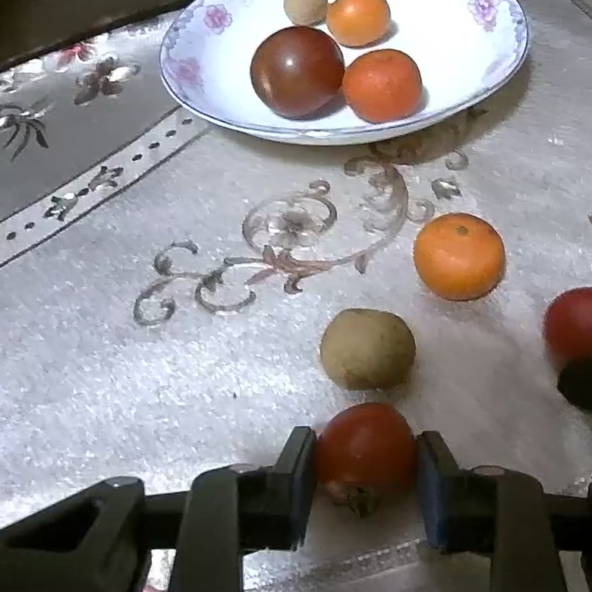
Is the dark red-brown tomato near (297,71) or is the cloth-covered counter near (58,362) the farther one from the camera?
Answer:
the dark red-brown tomato
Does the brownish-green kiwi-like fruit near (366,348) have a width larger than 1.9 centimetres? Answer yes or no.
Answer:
yes
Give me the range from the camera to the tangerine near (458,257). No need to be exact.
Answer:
18 centimetres
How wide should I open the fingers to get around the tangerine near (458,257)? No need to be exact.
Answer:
3 centimetres
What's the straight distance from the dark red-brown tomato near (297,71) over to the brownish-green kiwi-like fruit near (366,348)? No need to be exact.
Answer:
13 centimetres
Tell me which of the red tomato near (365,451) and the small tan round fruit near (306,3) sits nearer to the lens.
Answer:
the red tomato
